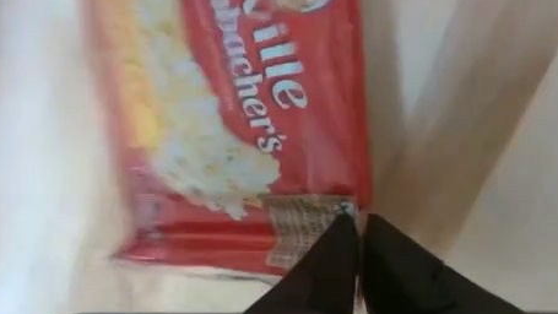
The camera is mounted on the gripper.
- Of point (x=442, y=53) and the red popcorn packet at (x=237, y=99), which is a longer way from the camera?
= red popcorn packet at (x=237, y=99)
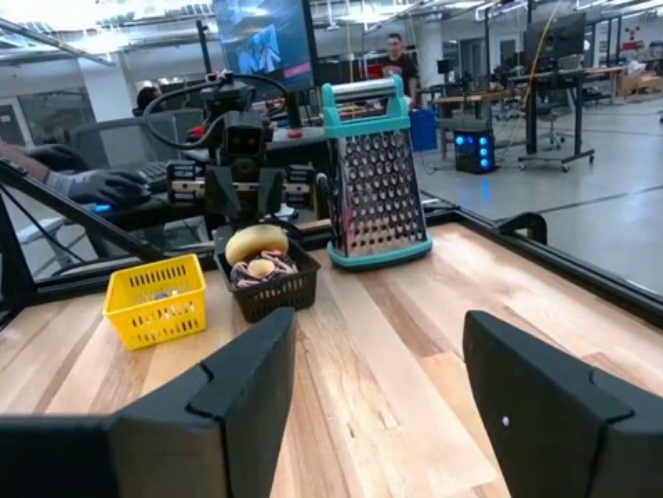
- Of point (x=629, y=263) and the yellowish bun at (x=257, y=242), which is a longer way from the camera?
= point (x=629, y=263)
